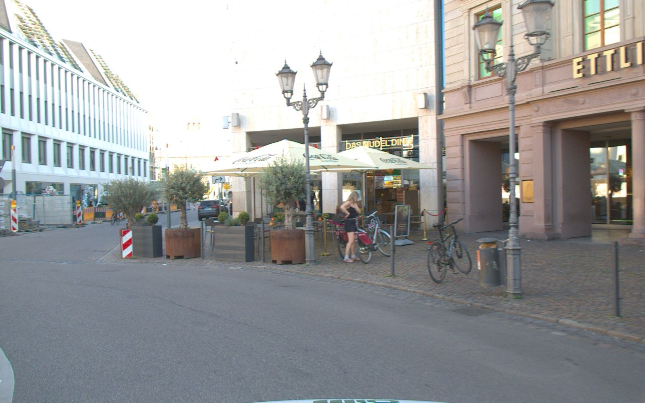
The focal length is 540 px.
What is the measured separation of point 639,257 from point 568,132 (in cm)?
558

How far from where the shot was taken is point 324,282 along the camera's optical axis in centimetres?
1008

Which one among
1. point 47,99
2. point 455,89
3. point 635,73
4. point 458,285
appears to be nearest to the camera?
point 458,285

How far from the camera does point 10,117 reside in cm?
3916

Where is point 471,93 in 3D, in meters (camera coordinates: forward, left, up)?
(18.48, -4.88, 3.39)

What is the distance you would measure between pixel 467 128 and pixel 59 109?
1589 inches

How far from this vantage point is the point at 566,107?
49.9ft

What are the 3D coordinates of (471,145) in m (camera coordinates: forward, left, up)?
(18.89, -4.99, 1.74)

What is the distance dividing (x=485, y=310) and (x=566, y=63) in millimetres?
10092

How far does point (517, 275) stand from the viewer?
10023 millimetres

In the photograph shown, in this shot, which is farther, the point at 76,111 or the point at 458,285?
the point at 76,111

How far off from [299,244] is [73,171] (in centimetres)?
4168

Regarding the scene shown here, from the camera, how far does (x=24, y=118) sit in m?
41.6

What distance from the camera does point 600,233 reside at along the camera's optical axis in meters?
16.6

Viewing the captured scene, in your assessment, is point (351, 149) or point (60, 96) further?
point (60, 96)

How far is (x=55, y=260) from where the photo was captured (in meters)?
15.0

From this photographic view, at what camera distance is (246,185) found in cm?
2449

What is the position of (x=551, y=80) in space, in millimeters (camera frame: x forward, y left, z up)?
(15875, -6559, 3278)

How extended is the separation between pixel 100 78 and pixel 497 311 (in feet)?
205

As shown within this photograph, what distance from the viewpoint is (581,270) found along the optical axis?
1025 centimetres

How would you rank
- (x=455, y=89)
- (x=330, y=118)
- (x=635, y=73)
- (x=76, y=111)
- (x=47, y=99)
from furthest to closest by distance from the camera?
(x=76, y=111), (x=47, y=99), (x=330, y=118), (x=455, y=89), (x=635, y=73)

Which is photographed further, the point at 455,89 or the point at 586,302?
the point at 455,89

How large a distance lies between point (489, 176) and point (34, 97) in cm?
3801
